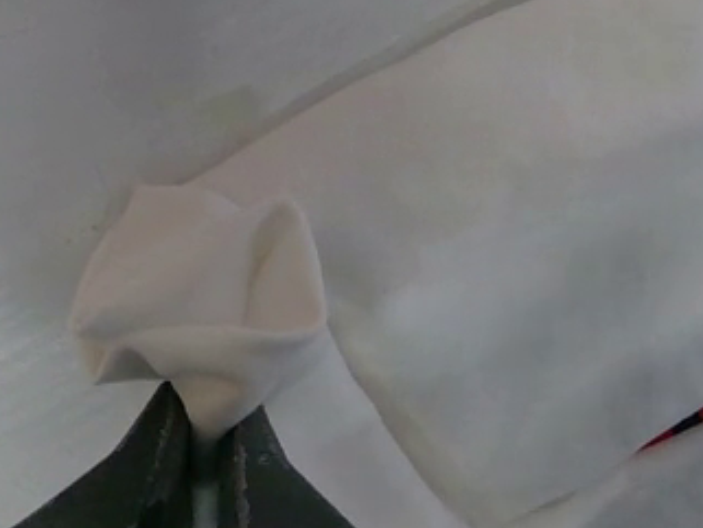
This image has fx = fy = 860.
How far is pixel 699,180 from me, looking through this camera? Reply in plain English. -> Somewhere near 170 millimetres.
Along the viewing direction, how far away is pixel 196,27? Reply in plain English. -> Approximately 126 millimetres.
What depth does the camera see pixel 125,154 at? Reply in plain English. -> About 133 millimetres.
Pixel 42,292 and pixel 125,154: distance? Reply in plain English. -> Somewhere around 29 millimetres.
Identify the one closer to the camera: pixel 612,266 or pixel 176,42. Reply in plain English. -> Should be pixel 176,42.
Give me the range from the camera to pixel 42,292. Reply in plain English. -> Roughly 142 millimetres from the viewpoint.
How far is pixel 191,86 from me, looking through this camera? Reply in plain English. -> Depth: 130 millimetres.
